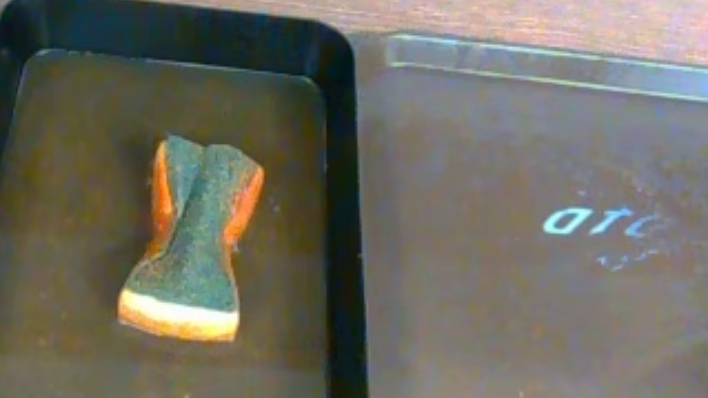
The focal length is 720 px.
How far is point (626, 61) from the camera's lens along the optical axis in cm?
49.7

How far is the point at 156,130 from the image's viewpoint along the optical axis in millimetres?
388

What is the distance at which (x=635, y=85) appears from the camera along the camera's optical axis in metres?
0.499

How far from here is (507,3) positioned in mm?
516

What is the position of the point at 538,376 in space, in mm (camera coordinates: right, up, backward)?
(90, -89, -370)

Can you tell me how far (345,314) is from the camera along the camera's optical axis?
34.4cm

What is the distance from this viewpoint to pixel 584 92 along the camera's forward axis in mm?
487

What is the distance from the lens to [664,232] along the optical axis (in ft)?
1.447

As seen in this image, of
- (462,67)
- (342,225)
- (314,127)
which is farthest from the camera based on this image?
(462,67)

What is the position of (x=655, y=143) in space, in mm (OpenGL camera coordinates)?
(180, 32, -478)

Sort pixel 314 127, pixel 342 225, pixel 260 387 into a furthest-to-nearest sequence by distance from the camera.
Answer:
1. pixel 314 127
2. pixel 342 225
3. pixel 260 387

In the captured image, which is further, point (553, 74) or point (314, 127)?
point (553, 74)

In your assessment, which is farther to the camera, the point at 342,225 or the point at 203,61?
the point at 203,61

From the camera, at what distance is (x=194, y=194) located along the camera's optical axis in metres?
0.336

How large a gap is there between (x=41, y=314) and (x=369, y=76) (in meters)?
0.238

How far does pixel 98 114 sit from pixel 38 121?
0.032m

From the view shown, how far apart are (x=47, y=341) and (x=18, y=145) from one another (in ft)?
0.367

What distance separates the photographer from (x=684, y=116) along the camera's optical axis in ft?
1.633

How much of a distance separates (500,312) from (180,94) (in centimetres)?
21.0

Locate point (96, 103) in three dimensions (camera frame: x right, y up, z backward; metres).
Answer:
(-0.142, 0.053, -0.387)

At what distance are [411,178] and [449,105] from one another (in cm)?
6.3

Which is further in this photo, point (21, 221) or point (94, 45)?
point (94, 45)

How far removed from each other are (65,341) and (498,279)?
224 millimetres
